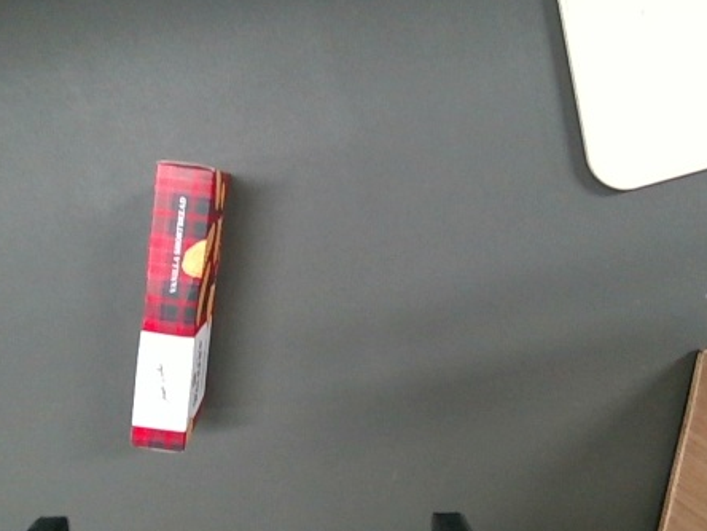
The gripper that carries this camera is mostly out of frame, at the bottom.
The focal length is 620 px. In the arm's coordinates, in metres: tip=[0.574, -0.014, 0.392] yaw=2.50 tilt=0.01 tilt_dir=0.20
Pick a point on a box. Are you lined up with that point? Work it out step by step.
Box: at (183, 255)
Where the gripper would land: (280, 303)
Offset right in the image ≈ -0.067 m
Offset up in the image ≈ 0.049 m
Image right, in the arm's axes = (cos(yaw), sin(yaw)) = (cos(2.50), sin(2.50)) = (-0.801, 0.598)
Image up, in the arm's axes = (-sin(yaw), cos(yaw)) = (-0.598, -0.801)
Move = offset right * image right + offset up * image up = -0.067 * (-0.801, 0.598) + 0.049 * (-0.598, -0.801) = (0.024, -0.079) m
New position = tip + move = (0.574, -0.014) + (0.024, -0.079) = (0.598, -0.093) m
Length of the move = sqrt(0.024^2 + (-0.079)^2) = 0.083 m
Lined up (within 0.02 m)? 0.083 >= 0.02, so no
